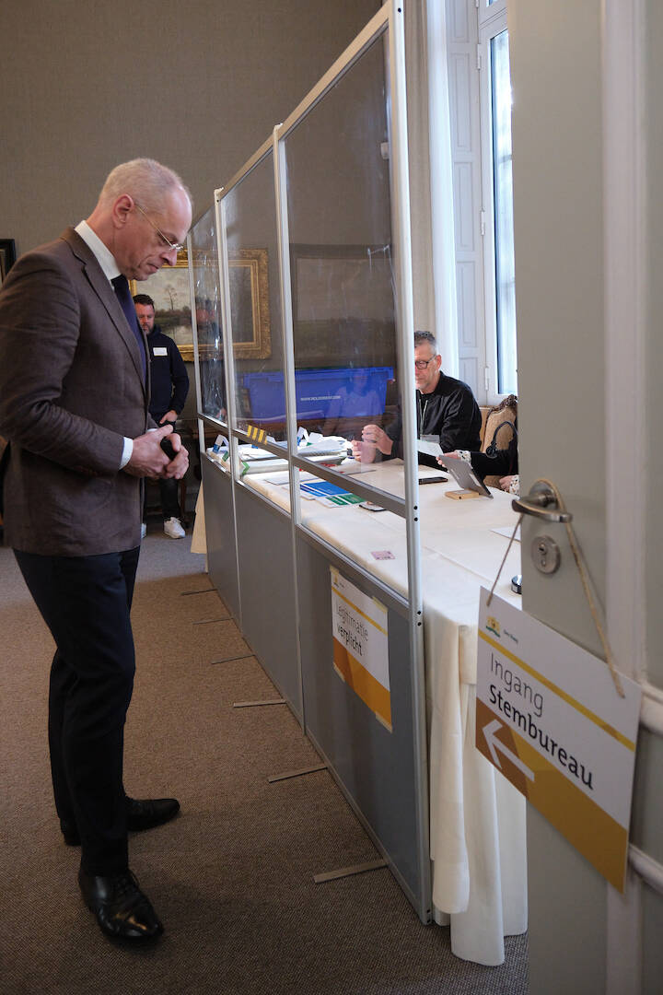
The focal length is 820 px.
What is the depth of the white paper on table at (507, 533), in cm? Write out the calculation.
Edges: (490, 530), (520, 531)
Actual size ≈ 8.9 cm
Size in pixels = √((520 − 490)² + (531 − 530)²) = 30 px
Distance from the camera = focal length × actual size ÷ size in pixels = 820 × 8.9 ÷ 30 = 243.3 cm
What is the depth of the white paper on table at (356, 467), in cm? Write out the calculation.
Edges: (334, 468), (374, 468)
Actual size ≈ 10.4 cm
Size in pixels = 374 − 334 = 40 px
Distance from the camera = focal length × actual size ÷ size in pixels = 820 × 10.4 ÷ 40 = 213.2 cm
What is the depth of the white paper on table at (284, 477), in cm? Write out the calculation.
Edges: (264, 479), (324, 479)
Actual size ≈ 24.3 cm
Size in pixels = 324 − 264 = 60 px
Distance from the camera = focal length × actual size ÷ size in pixels = 820 × 24.3 ÷ 60 = 332.1 cm
